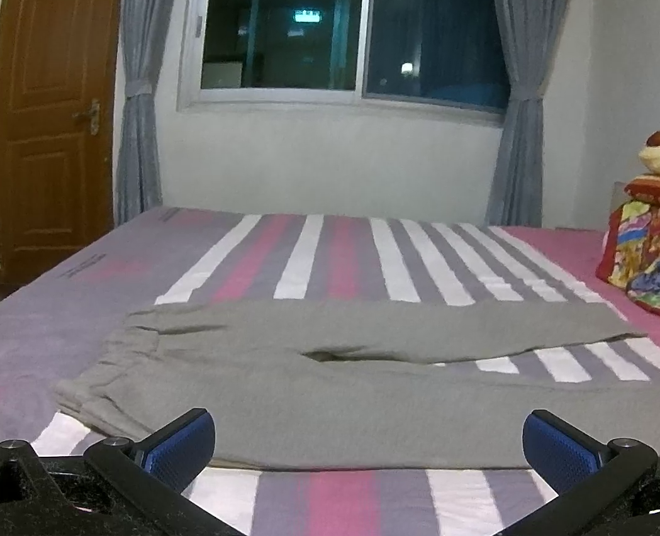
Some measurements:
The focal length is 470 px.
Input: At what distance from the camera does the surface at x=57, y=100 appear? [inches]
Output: 77.6 inches.
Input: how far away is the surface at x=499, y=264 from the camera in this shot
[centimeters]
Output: 107.5 centimeters.
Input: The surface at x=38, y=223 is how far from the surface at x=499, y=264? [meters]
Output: 2.249 meters.
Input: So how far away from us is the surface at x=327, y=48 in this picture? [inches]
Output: 82.0 inches.
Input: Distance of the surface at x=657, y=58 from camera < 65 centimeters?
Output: Nope.
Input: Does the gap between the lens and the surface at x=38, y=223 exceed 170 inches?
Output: Nope.
